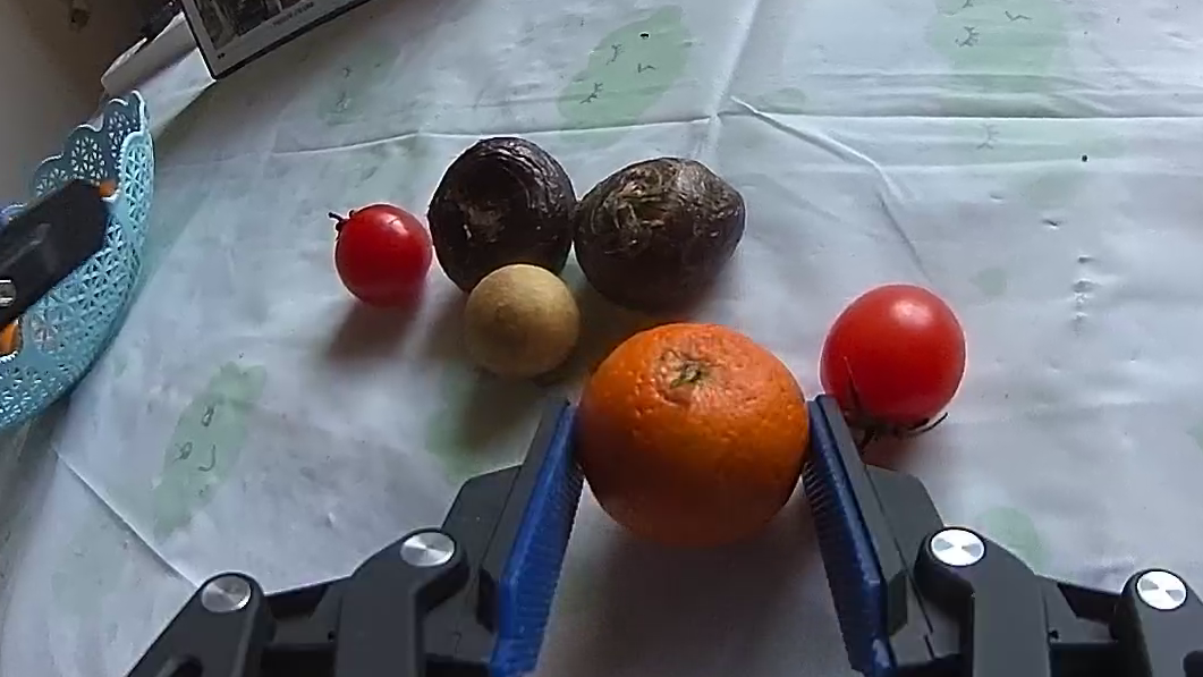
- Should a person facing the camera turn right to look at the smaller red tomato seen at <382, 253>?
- Yes
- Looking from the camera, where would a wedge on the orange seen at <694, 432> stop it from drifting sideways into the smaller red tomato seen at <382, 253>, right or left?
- Left
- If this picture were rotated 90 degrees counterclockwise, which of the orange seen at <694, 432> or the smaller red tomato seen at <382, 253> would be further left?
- The smaller red tomato
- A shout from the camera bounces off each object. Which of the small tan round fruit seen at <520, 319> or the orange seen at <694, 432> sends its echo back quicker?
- The orange
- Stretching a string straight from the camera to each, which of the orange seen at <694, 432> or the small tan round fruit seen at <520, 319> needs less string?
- The orange
